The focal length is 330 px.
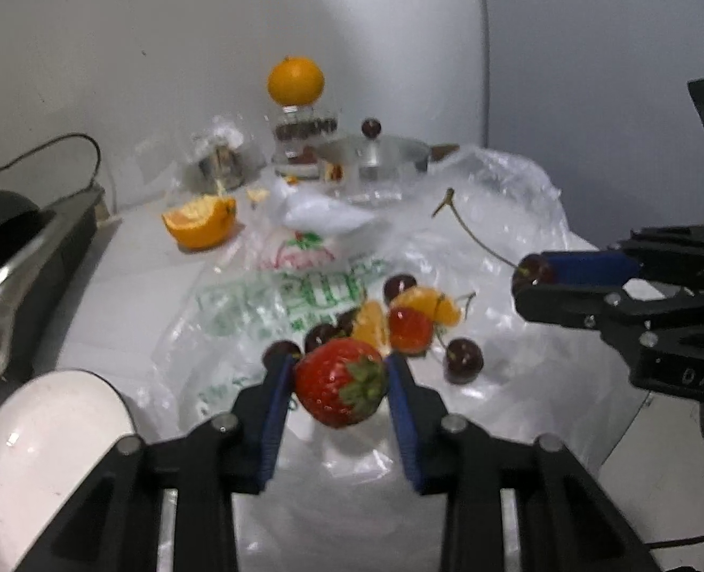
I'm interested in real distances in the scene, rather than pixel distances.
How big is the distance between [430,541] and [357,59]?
30.18 inches

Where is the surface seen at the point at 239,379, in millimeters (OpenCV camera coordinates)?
(-78, 65, 212)

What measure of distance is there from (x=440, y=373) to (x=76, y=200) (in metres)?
0.54

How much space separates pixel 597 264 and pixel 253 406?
0.545 feet

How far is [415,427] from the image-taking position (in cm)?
7.9

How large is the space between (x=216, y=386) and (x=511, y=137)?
64.1cm

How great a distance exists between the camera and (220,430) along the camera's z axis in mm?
72

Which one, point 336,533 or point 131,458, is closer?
point 131,458

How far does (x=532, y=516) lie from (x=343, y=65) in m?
0.74

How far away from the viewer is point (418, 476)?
67mm

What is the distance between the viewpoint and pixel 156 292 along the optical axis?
0.30 metres

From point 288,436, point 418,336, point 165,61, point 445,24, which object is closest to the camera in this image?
point 288,436

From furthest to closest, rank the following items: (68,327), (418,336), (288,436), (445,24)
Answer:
1. (445,24)
2. (68,327)
3. (418,336)
4. (288,436)

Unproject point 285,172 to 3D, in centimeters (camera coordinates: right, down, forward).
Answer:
(-11.4, -19.7, 53.2)

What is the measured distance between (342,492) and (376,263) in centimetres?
19.6

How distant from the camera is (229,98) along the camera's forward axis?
1.703 ft

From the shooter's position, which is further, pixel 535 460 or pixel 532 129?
pixel 532 129

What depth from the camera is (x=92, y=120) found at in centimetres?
40.5

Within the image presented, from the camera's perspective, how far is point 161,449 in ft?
0.21

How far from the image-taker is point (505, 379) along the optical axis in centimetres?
20.1

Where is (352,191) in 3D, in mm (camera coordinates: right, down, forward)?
(1, -71, 239)

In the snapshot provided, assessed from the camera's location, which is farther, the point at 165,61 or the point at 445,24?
the point at 445,24

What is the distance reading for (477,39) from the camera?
2.154 feet
